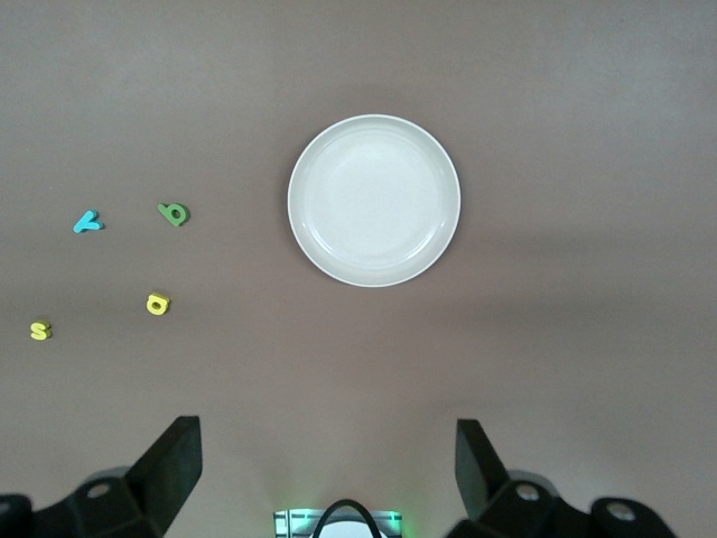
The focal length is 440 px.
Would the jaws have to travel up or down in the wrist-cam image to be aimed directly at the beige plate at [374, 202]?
From the wrist cam's viewpoint, getting the tool on the beige plate means going up.

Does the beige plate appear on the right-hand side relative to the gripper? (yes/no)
yes

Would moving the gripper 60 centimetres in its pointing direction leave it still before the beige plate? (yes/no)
no

